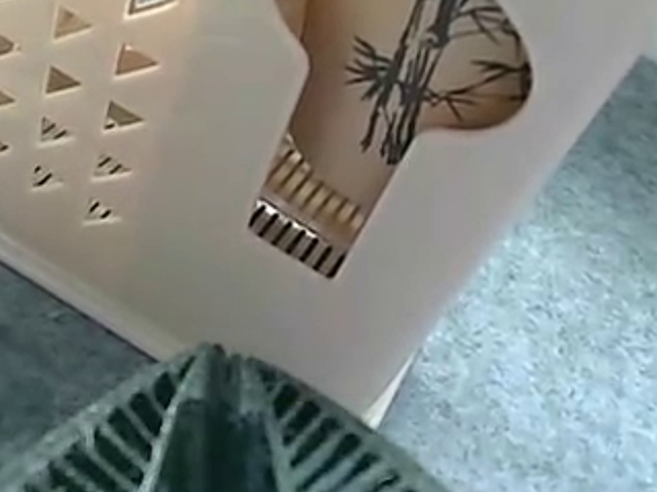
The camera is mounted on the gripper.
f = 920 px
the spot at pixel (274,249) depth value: 197 mm
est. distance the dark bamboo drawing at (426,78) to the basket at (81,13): 71 mm
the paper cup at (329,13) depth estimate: 164 mm
